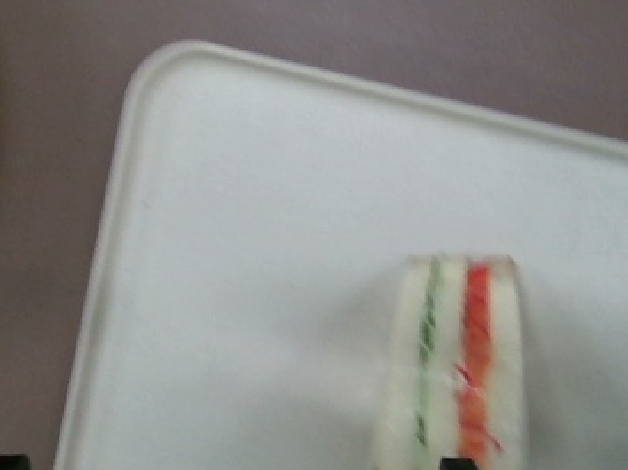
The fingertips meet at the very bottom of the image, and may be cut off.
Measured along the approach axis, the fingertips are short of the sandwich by 12.1 cm.
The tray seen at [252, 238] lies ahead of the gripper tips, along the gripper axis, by 17.0 cm.
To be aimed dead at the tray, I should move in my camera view up.
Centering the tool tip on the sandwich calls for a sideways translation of 8.0 cm to the right.
